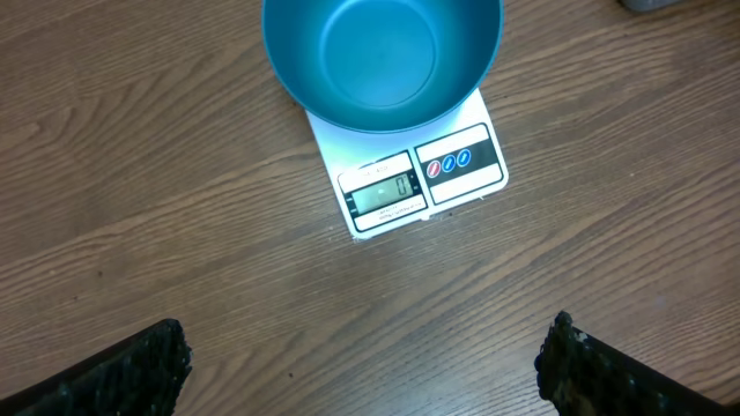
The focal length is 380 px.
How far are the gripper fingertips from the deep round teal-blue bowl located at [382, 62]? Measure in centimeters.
approximately 29 centimeters
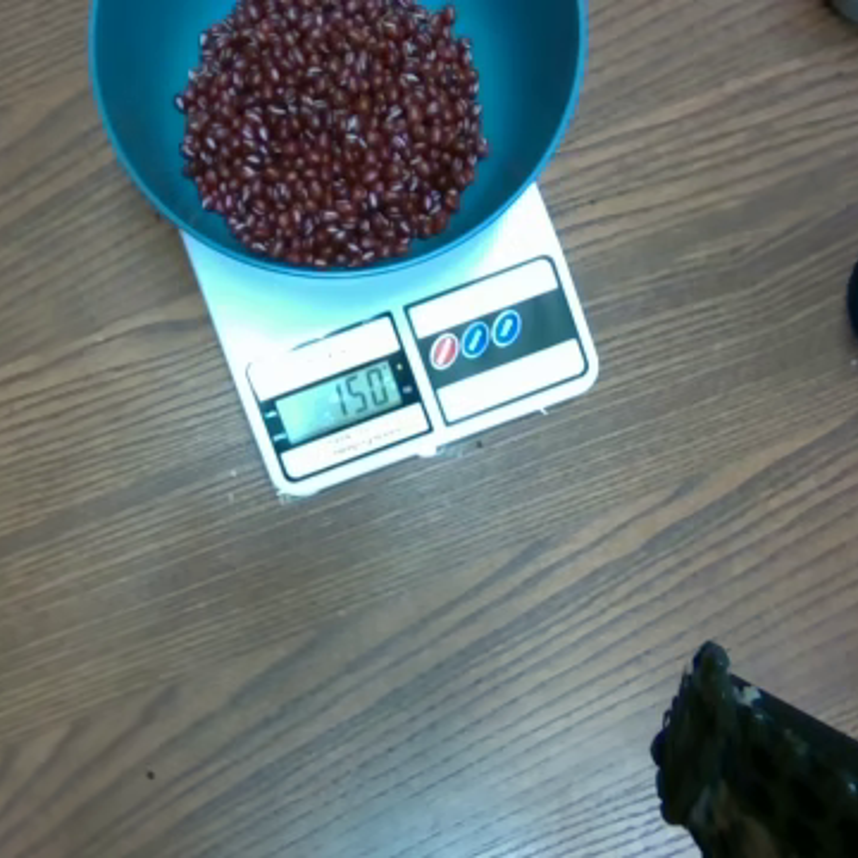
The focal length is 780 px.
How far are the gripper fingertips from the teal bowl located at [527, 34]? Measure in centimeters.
approximately 28 centimeters
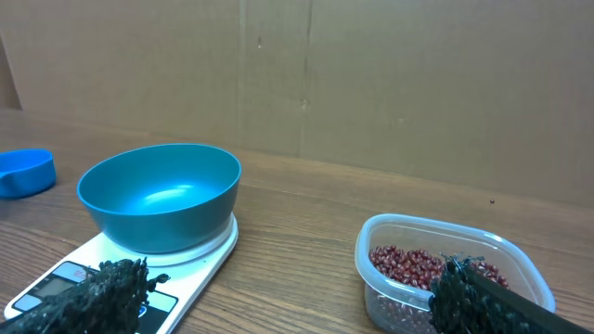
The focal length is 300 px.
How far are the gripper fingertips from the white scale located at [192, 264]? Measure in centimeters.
approximately 26 centimeters
